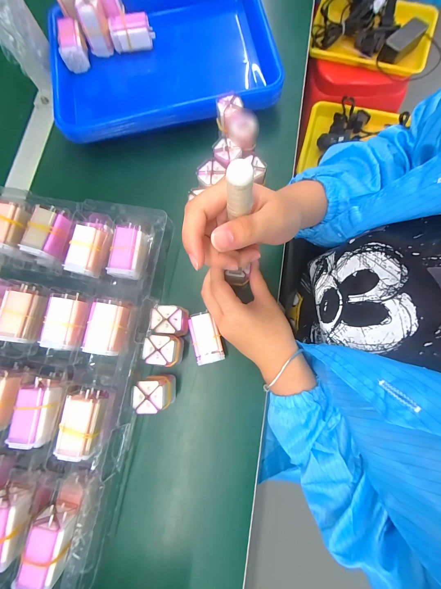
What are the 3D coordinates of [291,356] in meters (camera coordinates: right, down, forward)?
(0.077, 0.067, 0.270)

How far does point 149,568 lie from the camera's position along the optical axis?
28.6 centimetres

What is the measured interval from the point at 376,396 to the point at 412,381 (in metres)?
0.022

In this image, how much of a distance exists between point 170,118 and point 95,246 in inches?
8.84

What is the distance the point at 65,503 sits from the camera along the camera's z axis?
0.846ft

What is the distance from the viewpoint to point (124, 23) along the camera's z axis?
1.207 feet

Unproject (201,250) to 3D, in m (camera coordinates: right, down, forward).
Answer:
(-0.013, -0.031, 0.177)

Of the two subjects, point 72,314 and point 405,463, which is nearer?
point 405,463

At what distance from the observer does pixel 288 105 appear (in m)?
0.406

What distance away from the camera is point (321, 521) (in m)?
0.256

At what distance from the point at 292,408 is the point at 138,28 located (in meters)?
0.567

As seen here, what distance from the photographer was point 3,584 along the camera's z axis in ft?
0.769

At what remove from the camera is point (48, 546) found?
240mm

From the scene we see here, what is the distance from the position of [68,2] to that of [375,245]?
54.2 cm

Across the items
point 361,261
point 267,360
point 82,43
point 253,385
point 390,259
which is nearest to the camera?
point 390,259

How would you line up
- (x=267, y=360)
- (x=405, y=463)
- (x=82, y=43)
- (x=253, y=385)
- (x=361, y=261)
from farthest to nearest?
(x=82, y=43)
(x=253, y=385)
(x=267, y=360)
(x=361, y=261)
(x=405, y=463)

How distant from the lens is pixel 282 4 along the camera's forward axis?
0.457m

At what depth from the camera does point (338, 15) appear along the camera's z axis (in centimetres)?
77.3

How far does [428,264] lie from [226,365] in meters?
0.238

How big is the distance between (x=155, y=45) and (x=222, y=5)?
134 millimetres

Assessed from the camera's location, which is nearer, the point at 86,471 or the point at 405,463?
the point at 405,463

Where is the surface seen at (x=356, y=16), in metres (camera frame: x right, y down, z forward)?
(0.381, -0.776, 0.694)

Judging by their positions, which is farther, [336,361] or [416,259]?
[336,361]
